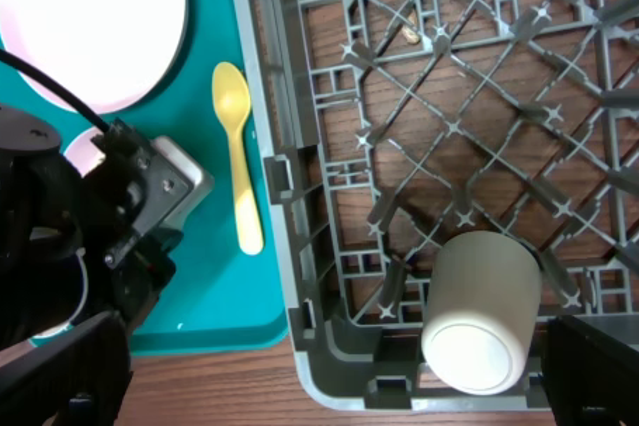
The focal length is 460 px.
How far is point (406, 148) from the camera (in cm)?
34.6
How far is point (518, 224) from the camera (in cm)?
33.4
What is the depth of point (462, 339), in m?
0.250
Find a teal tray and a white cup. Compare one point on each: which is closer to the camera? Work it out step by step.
Teal tray: at (218, 312), depth: about 41.3 cm
White cup: at (486, 273), depth: about 27.5 cm
Comparison: 27.5 < 41.3
Answer: white cup
